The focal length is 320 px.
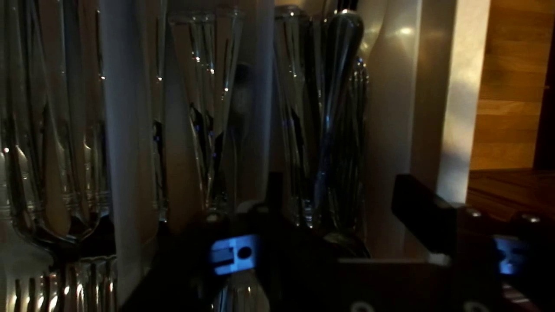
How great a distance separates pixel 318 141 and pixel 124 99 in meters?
0.101

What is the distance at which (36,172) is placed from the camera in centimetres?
16.1

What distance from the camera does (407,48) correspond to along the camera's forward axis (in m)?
0.159

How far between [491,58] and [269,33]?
1.151 m

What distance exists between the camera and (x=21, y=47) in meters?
0.153

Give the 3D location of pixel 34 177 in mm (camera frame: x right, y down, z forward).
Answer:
(-124, 10, 161)

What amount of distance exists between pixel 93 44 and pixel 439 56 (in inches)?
6.55

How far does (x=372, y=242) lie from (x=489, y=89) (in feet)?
3.637

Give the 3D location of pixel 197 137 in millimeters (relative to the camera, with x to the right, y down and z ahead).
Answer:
(-44, -10, 169)

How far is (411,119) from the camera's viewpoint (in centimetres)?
15.9

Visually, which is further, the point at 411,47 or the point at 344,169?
the point at 344,169

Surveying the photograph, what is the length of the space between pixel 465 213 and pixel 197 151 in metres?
0.127

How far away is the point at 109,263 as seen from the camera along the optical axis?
0.165 m

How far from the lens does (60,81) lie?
0.157 meters

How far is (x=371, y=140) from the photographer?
17.8cm

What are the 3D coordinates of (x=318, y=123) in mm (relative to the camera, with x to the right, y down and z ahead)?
(21, -18, 173)

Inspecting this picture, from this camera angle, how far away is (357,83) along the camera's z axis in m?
0.176

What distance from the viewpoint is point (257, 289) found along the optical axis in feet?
0.566

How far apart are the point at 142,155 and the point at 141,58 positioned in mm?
50
